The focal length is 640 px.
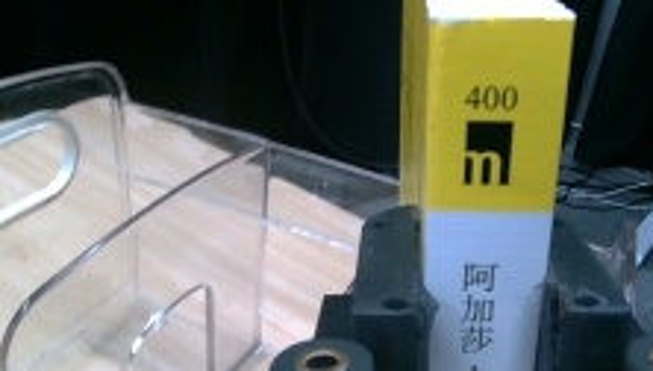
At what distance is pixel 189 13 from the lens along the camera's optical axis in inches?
59.21

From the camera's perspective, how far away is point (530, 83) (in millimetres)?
72

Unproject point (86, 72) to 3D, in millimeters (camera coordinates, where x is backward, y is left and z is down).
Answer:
(-294, 102, -49)

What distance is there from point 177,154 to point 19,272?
85 millimetres

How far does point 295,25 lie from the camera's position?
5.336 ft

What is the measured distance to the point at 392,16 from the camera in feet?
4.939

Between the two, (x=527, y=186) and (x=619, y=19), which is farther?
(x=619, y=19)

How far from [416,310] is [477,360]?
0.015 meters

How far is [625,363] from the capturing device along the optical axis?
6.8 centimetres

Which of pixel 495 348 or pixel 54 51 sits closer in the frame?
pixel 495 348

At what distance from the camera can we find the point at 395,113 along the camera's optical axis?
1.607m

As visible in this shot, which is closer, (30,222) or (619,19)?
(30,222)

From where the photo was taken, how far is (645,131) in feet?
6.135

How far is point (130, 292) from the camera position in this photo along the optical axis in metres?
0.248

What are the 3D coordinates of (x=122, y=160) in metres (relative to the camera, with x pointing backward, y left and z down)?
(-0.320, 0.096, -0.012)

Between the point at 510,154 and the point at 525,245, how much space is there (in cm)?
1.2

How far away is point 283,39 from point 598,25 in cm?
92.9

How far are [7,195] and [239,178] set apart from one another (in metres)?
0.093

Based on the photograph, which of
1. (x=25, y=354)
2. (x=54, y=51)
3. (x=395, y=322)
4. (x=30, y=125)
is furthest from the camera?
(x=54, y=51)

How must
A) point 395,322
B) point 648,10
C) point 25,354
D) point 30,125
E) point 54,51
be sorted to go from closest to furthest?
point 395,322, point 25,354, point 30,125, point 54,51, point 648,10

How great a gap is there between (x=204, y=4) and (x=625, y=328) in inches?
58.58

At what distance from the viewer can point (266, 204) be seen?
30.1 cm

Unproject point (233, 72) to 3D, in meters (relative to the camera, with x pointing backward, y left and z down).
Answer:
(-1.592, 0.216, -0.271)
